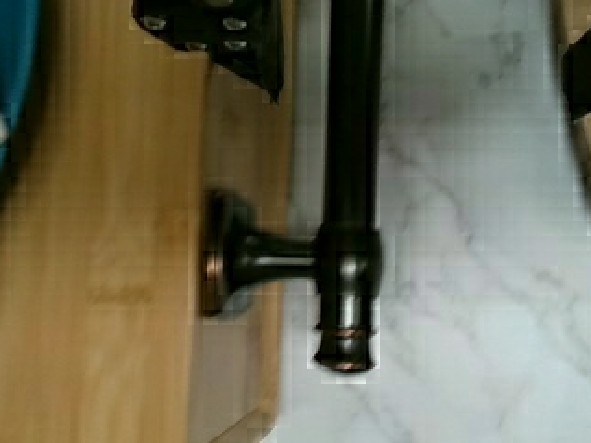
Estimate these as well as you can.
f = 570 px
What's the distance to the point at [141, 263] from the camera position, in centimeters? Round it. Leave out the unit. 19
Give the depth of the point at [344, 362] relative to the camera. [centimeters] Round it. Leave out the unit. 21
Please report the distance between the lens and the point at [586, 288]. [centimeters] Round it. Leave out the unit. 28
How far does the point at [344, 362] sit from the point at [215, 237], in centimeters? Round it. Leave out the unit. 7
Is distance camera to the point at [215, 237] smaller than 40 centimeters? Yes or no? yes
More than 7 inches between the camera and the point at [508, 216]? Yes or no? yes
